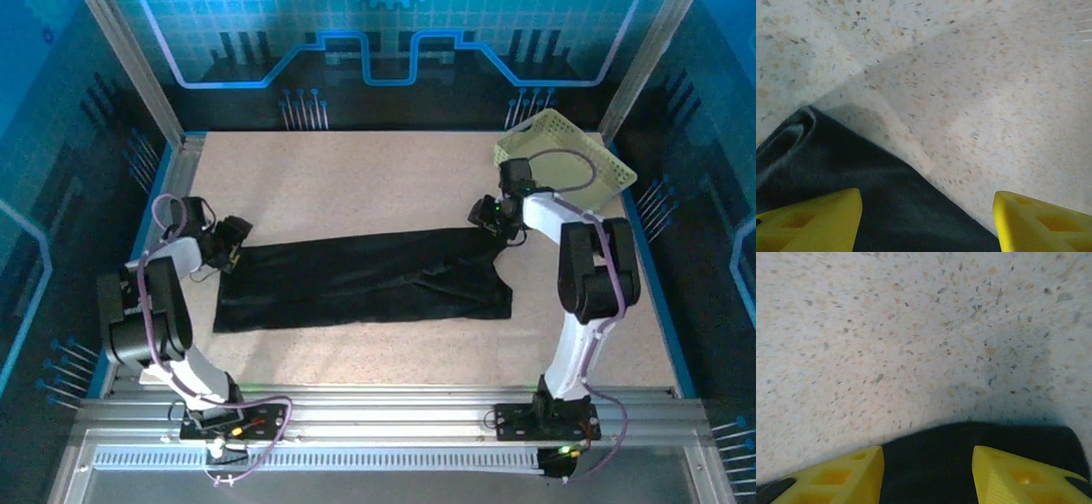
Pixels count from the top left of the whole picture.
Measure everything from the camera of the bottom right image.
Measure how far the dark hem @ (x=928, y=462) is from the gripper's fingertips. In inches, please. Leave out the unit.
0.9
